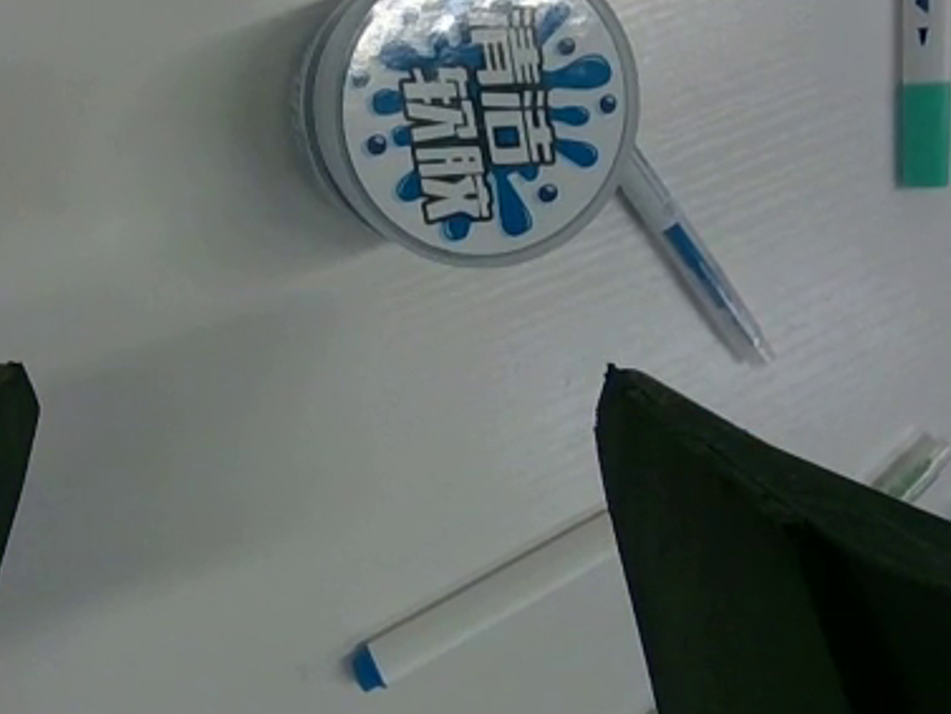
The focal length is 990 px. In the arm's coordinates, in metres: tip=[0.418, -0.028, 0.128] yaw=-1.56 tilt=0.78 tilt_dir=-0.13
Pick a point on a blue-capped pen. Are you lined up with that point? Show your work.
Blue-capped pen: pixel (647, 193)
Spot straight below the gripper: (264, 297)
Gap right in the picture ≈ 0.105 m
Gap up in the picture ≈ 0.027 m
Picture right, in the arm's axes = (cos(yaw), sin(yaw)) = (cos(-1.56), sin(-1.56)) = (0.011, -1.000)
Picture up, in the arm's axes = (-sin(yaw), cos(yaw)) = (1.000, 0.011)
Move = gap right × picture right + gap up × picture up = 0.105 × (0.011, -1.000) + 0.027 × (1.000, 0.011) = (0.028, -0.105) m
Target = tip + move = (0.418, -0.028) + (0.028, -0.105) = (0.446, -0.133) m
Length of the move = √(0.028² + (-0.105)²) = 0.109 m
Lined up (within 0.02 m)? 0.109 ≥ 0.02, so no
